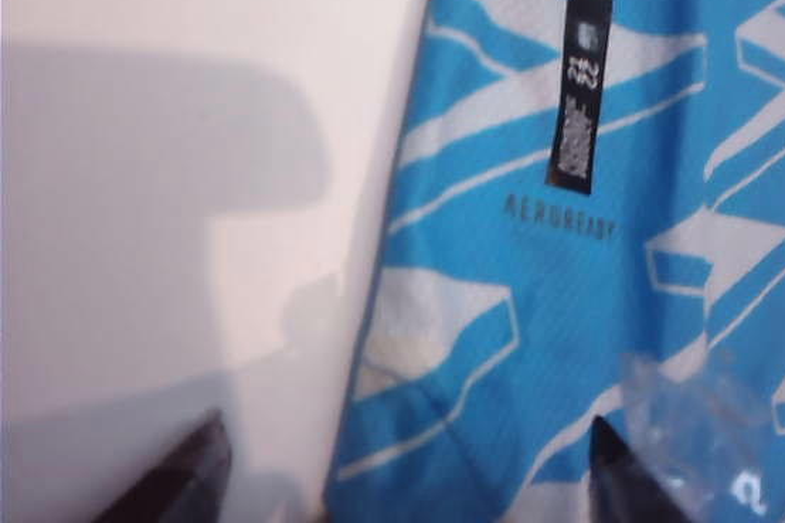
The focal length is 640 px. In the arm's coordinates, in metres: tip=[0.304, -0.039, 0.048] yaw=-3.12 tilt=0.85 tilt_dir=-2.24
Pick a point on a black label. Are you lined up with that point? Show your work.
Black label: at (578, 81)
Going straight down, the gripper lands at: (333, 409)
Gap right in the image: about 0.054 m
Gap up in the image: about 0.068 m
Image right, in the arm's axes = (cos(yaw), sin(yaw)) = (cos(-3.12), sin(-3.12)) = (-1.000, -0.022)
Image up, in the arm's axes = (-sin(yaw), cos(yaw)) = (0.022, -1.000)
Move = gap right * image right + gap up * image up = 0.054 * (-1.000, -0.022) + 0.068 * (0.022, -1.000) = (-0.053, -0.069) m
New position = tip + move = (0.304, -0.039) + (-0.053, -0.069) = (0.251, -0.108) m
Length of the move = sqrt((-0.053)^2 + (-0.069)^2) = 0.087 m
Lined up (within 0.02 m)? 0.087 >= 0.02, so no
